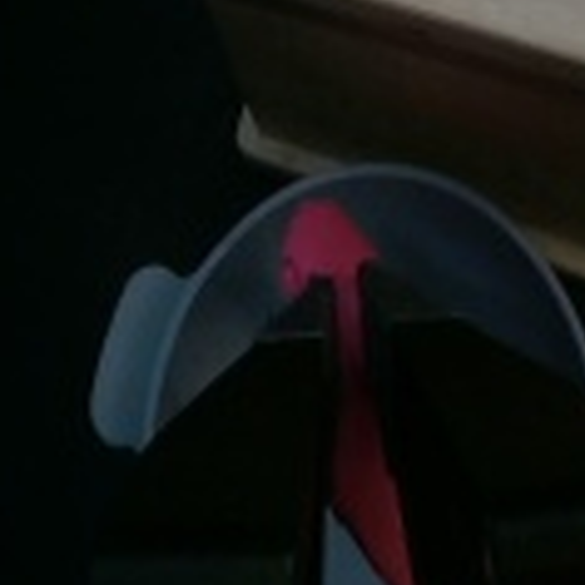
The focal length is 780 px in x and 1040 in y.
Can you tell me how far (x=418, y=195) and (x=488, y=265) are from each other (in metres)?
0.03

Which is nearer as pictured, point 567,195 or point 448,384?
point 448,384

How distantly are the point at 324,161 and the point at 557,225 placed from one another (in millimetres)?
79

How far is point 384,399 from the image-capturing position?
0.406ft

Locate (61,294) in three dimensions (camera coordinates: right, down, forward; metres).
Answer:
(-0.082, 0.000, 0.282)

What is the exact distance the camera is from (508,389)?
0.09m

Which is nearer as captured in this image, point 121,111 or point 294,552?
point 294,552

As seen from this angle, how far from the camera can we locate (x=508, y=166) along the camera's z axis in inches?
8.59

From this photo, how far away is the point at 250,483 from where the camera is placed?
0.268ft

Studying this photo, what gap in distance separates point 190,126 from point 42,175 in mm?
58

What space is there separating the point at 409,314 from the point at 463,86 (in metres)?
0.09

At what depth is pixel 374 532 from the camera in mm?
128

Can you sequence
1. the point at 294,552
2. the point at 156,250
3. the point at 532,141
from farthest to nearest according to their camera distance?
the point at 156,250 → the point at 532,141 → the point at 294,552

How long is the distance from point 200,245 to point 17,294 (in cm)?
6.8

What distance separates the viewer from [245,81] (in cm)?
24.3

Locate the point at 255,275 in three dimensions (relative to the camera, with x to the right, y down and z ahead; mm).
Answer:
(-10, -4, 220)

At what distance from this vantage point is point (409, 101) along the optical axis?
21.1cm

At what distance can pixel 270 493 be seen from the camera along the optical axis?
0.08 m

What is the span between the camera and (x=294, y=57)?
217 mm

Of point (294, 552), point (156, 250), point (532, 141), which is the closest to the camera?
point (294, 552)

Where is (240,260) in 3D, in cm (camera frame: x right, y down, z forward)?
(-1.4, -0.7, 21.4)

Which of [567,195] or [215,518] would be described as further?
[567,195]
